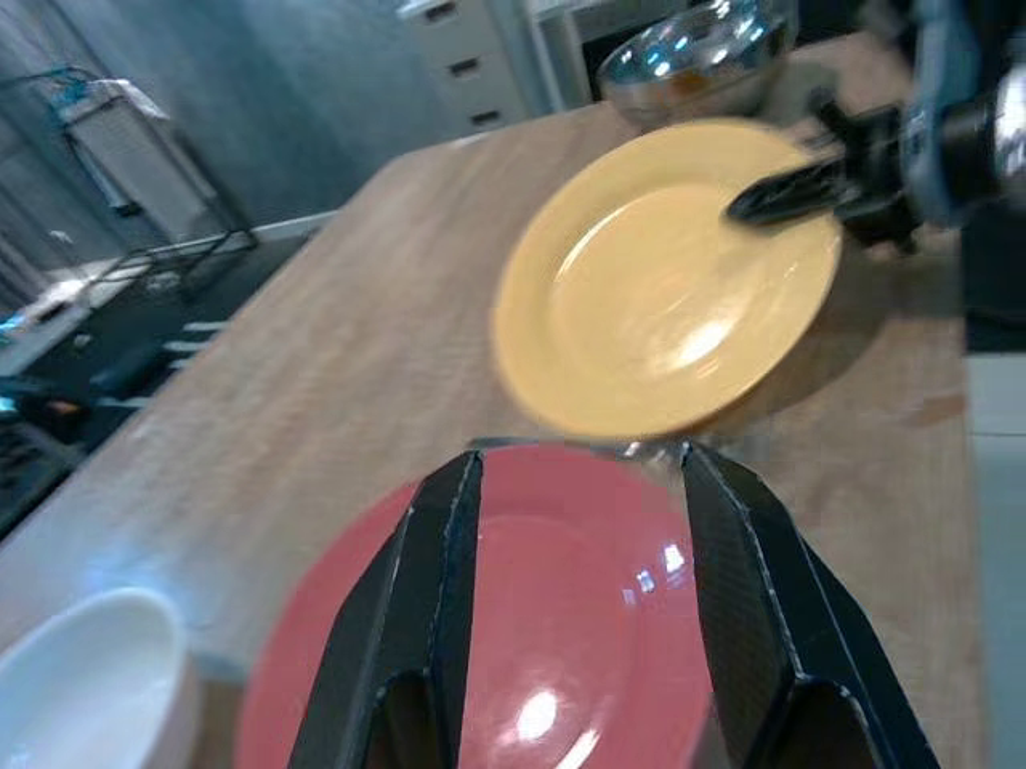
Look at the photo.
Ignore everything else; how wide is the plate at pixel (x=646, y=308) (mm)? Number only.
219
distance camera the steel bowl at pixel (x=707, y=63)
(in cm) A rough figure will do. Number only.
53
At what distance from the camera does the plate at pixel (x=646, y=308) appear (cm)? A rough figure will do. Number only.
39
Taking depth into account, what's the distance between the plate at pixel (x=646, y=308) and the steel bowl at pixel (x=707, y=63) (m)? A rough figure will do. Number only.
0.27
